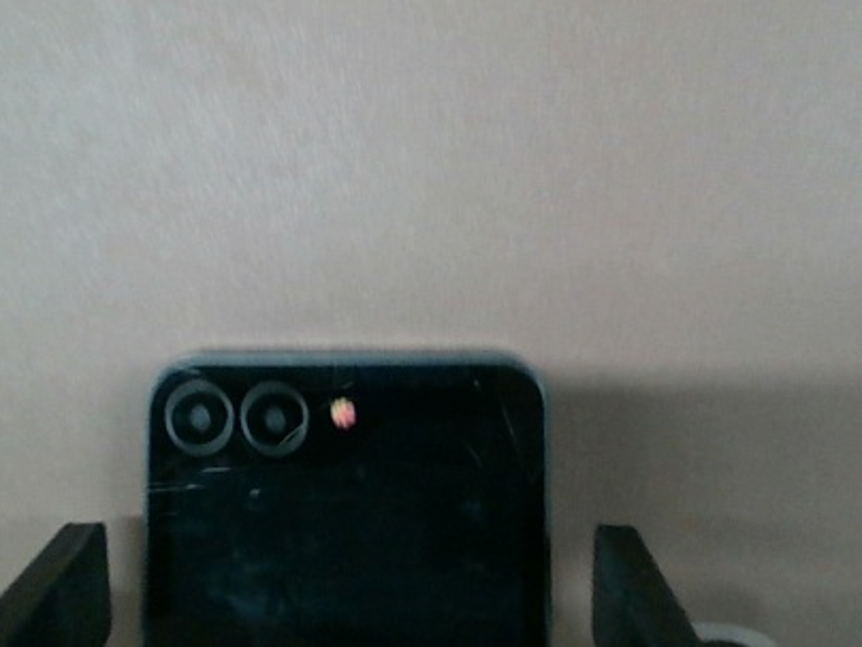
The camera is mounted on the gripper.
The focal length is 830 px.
Input: whats the distance to the black phone from the gripper fingers
Output: 17 millimeters
